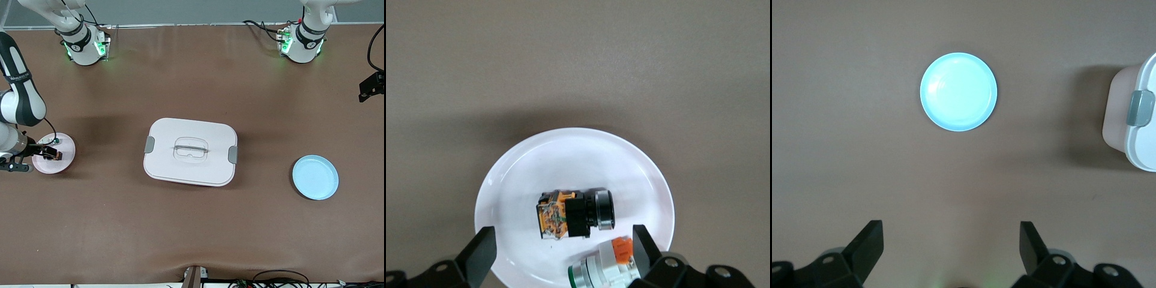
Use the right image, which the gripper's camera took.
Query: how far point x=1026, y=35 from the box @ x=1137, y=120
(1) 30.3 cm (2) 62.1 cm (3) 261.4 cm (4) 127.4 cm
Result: (1)
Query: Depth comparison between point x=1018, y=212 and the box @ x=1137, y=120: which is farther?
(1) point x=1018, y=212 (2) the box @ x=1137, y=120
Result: (1)
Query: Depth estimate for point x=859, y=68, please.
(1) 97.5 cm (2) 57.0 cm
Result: (2)
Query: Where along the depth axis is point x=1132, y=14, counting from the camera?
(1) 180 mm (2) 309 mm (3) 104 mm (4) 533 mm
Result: (4)
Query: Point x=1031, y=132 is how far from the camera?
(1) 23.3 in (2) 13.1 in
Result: (1)
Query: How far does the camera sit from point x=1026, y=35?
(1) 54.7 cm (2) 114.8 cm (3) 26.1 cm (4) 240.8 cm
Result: (1)
